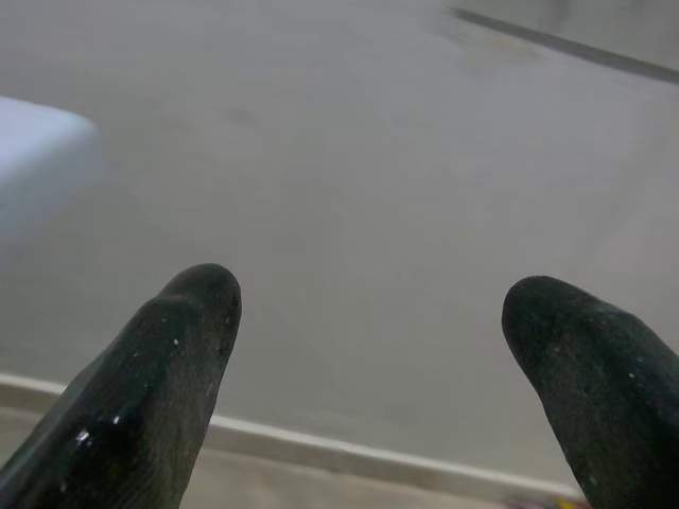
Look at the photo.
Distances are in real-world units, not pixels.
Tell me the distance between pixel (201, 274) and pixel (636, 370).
0.081 m.
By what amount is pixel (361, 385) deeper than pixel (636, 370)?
0.725 m.
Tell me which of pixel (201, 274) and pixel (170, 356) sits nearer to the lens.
Pixel (170, 356).
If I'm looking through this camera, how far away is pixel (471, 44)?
0.462 m.
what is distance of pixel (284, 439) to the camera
0.872 m.
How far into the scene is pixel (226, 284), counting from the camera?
0.096 m.
